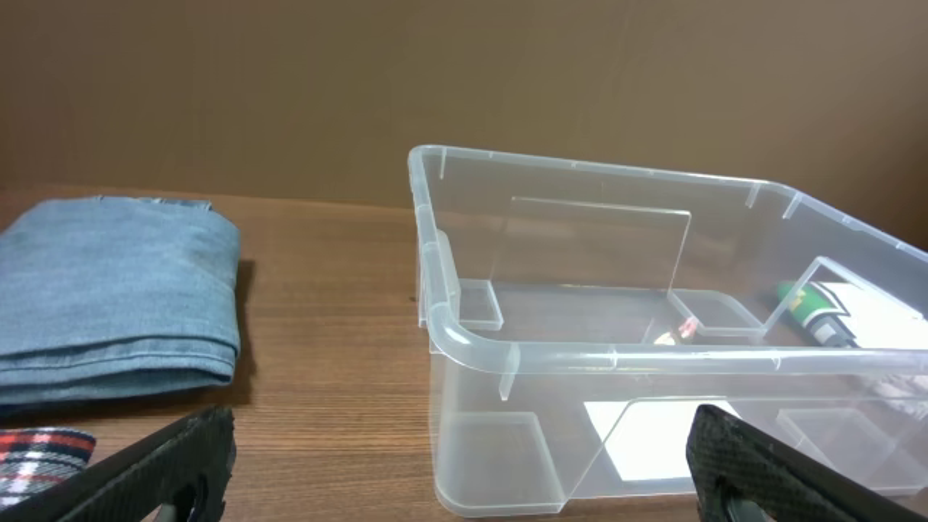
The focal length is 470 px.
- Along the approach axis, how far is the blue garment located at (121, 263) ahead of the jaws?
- 23.3 cm
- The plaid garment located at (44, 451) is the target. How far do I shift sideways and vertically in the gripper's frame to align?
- left 19.1 cm / down 9.8 cm
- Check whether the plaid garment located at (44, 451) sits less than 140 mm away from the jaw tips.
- no
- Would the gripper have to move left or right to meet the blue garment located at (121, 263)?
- left
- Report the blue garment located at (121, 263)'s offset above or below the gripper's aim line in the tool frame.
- down 7.7 cm
